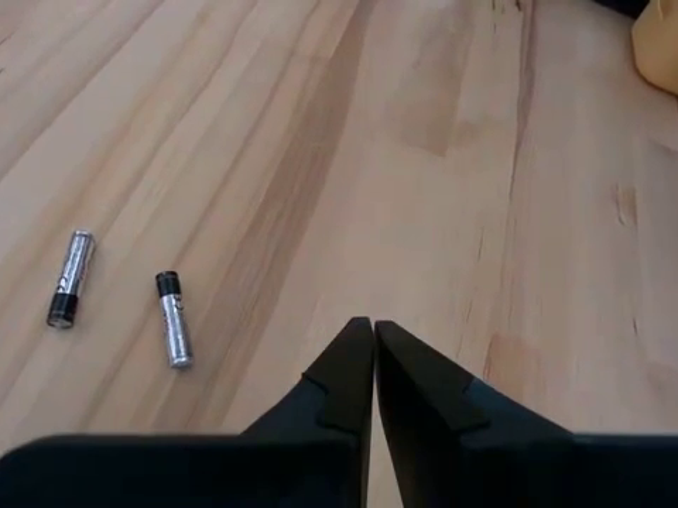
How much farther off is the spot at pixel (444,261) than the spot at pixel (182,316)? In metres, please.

0.055 m

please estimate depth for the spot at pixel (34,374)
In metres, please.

0.180 m

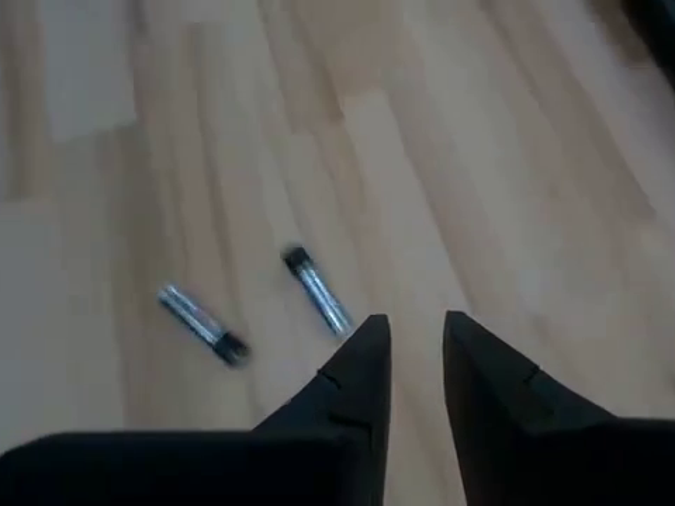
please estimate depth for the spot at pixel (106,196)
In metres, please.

0.216 m

